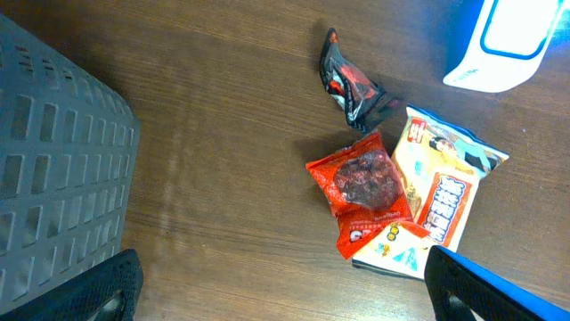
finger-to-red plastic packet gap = 27 cm.
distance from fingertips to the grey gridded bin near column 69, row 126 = 22 cm.
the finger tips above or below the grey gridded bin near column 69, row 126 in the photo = Below.
